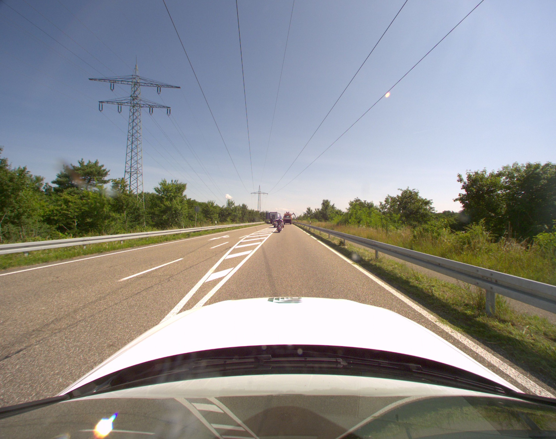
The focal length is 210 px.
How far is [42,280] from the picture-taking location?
5.38 metres

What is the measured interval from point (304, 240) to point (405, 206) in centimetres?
1728

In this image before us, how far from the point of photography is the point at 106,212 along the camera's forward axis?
2007cm

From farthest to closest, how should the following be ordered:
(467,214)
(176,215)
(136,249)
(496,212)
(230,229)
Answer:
(230,229) > (176,215) > (467,214) > (496,212) > (136,249)

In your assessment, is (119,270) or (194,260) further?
(194,260)

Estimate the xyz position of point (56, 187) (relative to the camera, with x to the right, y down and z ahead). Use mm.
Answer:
(-35458, -4774, 32660)

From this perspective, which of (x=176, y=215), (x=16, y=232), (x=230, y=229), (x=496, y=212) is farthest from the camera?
(x=230, y=229)

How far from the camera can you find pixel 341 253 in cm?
898

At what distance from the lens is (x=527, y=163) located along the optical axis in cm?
1239

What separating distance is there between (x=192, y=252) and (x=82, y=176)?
38.4m

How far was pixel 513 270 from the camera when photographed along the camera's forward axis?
19.1 ft

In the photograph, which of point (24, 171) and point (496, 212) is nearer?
point (24, 171)

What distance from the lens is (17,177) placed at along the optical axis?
10.9 metres

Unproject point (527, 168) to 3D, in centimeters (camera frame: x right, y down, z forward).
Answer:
(1483, -299, 1257)

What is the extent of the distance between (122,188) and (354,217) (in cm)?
2572

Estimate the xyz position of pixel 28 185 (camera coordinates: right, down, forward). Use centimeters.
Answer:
(-1411, -180, 1160)

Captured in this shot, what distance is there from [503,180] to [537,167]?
2.98m

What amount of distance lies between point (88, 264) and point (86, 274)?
179 centimetres

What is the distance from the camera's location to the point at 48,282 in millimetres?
5202

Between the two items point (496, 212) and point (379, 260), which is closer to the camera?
point (379, 260)

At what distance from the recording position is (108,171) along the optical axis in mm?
37145

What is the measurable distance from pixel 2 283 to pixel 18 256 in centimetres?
301

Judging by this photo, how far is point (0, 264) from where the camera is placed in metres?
6.39
